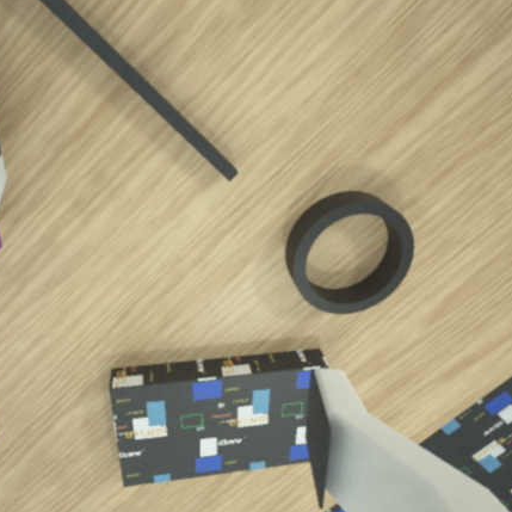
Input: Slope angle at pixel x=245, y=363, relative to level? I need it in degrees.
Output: 90 degrees
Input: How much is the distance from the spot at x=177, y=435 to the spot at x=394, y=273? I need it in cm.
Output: 22.7 cm
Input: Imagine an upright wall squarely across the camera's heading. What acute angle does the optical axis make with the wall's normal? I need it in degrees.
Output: 61 degrees
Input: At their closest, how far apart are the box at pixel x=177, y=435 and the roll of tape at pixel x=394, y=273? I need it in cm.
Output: 5.1 cm
